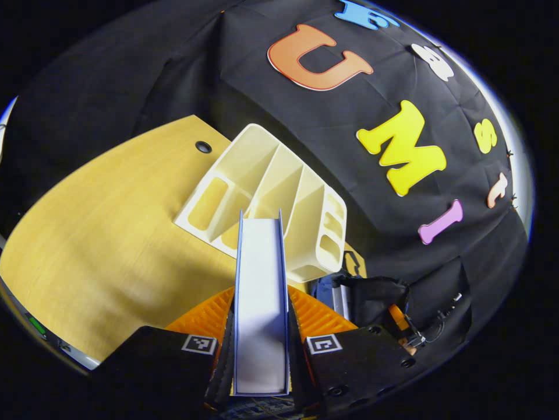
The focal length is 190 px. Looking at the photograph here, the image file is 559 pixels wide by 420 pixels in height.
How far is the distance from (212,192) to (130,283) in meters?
0.280

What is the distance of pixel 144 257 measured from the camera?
0.700ft

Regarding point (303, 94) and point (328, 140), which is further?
point (328, 140)

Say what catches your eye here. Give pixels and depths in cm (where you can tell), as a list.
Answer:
- bookshelf (270,193): 47.6 cm
- table (107,256)
- schoolbag (357,294): 48.4 cm
- book (261,303): 10.5 cm

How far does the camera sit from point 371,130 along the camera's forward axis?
0.516m

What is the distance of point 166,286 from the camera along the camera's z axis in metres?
0.214

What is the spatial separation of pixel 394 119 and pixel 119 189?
0.782 m

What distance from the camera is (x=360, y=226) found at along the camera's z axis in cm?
77.7

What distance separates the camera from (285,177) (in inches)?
17.54

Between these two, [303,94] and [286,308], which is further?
[303,94]

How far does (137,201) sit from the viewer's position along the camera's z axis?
24.9 cm

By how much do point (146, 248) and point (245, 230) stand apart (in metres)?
0.201

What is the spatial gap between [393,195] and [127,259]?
84.6 centimetres

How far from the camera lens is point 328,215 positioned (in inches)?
16.67

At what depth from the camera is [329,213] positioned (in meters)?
0.420

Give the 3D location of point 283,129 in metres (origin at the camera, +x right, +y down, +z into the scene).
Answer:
(0.019, -0.295, 0.545)

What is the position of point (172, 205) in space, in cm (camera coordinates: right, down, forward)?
(-19.8, -1.0, 30.1)

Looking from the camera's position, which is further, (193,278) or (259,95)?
(259,95)
